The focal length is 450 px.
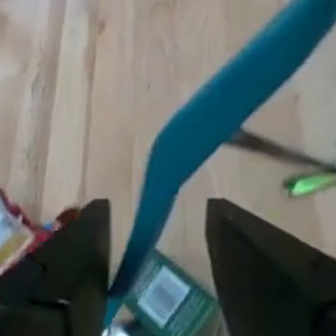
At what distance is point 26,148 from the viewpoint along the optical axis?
17.54 inches

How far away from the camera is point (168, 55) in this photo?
425 millimetres

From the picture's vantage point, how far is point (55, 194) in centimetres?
40.7

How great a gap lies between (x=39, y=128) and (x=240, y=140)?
0.701 feet

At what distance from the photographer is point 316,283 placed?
68mm

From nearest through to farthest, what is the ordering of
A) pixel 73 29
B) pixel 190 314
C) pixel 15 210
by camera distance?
pixel 190 314 < pixel 15 210 < pixel 73 29

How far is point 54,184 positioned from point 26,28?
23.9cm

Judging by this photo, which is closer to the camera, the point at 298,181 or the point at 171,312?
the point at 171,312

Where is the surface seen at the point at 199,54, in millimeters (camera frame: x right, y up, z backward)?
(28, 106, -411)

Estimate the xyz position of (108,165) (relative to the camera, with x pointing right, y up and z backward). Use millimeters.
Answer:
(-54, 3, -397)

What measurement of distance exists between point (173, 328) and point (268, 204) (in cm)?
11.2

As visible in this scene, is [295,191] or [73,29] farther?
[73,29]

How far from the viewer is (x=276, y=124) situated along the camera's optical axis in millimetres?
354

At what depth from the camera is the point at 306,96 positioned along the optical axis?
353mm

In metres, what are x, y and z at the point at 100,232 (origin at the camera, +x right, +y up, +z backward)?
(-0.013, -0.012, -0.085)

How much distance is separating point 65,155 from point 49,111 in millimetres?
62

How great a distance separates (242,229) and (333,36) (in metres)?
0.325

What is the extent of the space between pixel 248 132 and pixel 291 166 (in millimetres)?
44

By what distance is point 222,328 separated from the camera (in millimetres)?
269

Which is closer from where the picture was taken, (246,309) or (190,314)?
(246,309)

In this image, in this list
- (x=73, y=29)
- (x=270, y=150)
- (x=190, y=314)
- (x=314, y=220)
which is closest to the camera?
(x=190, y=314)

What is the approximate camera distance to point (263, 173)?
340mm

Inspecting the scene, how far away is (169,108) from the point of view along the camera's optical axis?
1.307 ft
